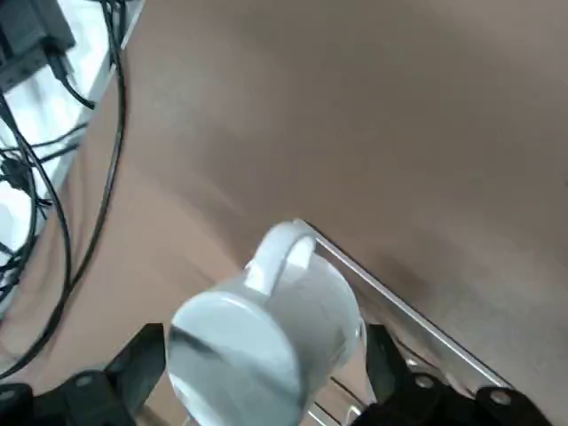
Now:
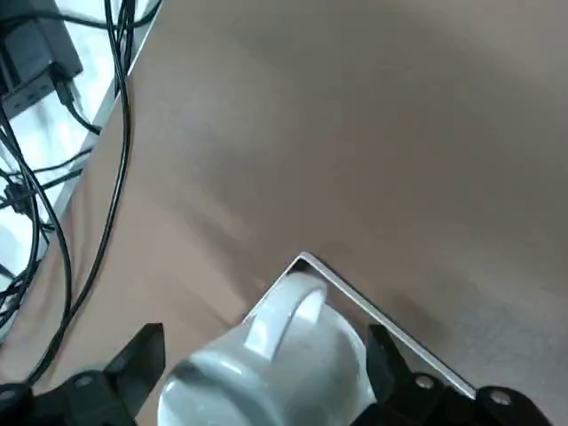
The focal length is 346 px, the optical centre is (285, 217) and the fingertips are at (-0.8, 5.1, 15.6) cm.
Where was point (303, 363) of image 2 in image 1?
[300, 301]
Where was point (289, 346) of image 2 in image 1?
[286, 288]
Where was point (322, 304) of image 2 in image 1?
[312, 252]
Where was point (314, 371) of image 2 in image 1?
[311, 308]
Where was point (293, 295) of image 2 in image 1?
[285, 239]
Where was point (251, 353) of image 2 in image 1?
[252, 291]
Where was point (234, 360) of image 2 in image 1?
[237, 297]
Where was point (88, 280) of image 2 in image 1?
[88, 249]
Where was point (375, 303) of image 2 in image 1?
[364, 264]
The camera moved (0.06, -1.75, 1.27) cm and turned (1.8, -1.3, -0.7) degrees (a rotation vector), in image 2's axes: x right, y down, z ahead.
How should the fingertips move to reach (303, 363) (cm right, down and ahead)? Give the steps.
Match in image 1: (300, 301)
Lens distortion: small
Corrected for the turn = (300, 301) rotated by (-1.8, 1.3, 0.7) degrees = (307, 313)
Shift in y = 313 − 363 = -50 px
Pixels from centre = 313 − 217 = 96 px
Depth = (focal length × move down − pixels from centre × move ahead) ÷ shift = (346 × (-1.75) − 96 × 1.27) ÷ (-50) = (-605.5 − 121.92) ÷ (-50) = -727.42 ÷ (-50) = 14.5 cm
Right of the camera = (x − centre x) × depth ÷ focal length = (303 − 285) × 14.5 ÷ 346 = 0.8 cm
Down from the camera = (y − centre y) × depth ÷ focal length = (363 − 217) × 14.5 ÷ 346 = 6.1 cm
Offset = (right, down, depth) − fingertips = (0.8, 6.1, 14.5) − (-0.8, 5.1, 15.6) = (1.6, 1.0, -1.1) cm
Is that point where the fingertips would close? yes
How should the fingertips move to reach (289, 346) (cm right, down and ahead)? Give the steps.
Match in image 1: (286, 288)
Lens distortion: small
Corrected for the turn = (286, 288) rotated by (-1.8, 1.3, 0.7) degrees = (293, 299)
Shift in y = 299 − 346 = -47 px
Pixels from centre = 299 − 217 = 82 px
Depth = (focal length × move down − pixels from centre × move ahead) ÷ shift = (346 × (-1.75) − 82 × 1.27) ÷ (-47) = (-605.5 − 104.14) ÷ (-47) = -709.64 ÷ (-47) = 15.1 cm
Right of the camera = (x − centre x) × depth ÷ focal length = (289 − 285) × 15.1 ÷ 346 = 0.2 cm
Down from the camera = (y − centre y) × depth ÷ focal length = (346 − 217) × 15.1 ÷ 346 = 5.6 cm
Offset = (right, down, depth) − fingertips = (0.2, 5.6, 15.1) − (-0.8, 5.1, 15.6) = (1.0, 0.5, -0.5) cm
Is that point where the fingertips would close? yes
